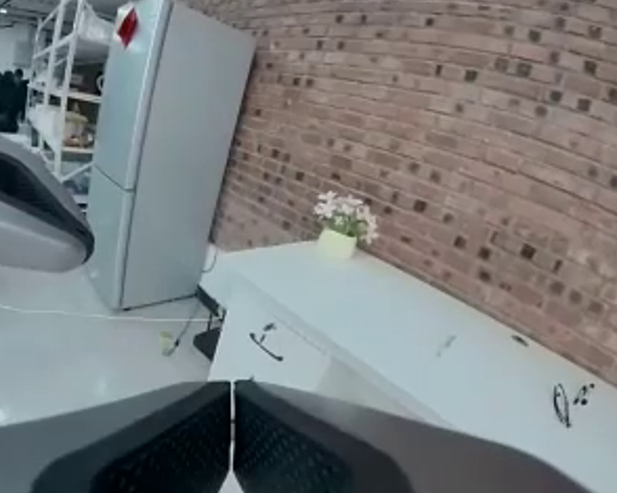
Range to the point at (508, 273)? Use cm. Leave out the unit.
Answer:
99.7
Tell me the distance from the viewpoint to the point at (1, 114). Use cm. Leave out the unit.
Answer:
314.6
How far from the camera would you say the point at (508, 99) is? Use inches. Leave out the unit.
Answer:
36.7
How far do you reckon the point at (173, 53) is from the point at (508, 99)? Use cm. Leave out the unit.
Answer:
127.3
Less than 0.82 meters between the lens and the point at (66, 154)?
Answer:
No.
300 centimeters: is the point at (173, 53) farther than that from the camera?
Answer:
No.
